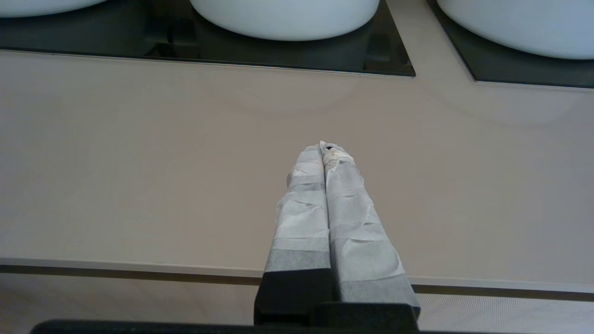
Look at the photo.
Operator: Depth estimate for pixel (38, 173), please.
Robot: Around 10.6 in
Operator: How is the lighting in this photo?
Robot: Rather dim and uneven
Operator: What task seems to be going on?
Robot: No clear task can be seen, as the empty gripper is just held over a plain beige surface.
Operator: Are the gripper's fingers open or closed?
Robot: The gripper's fingers are closed together.
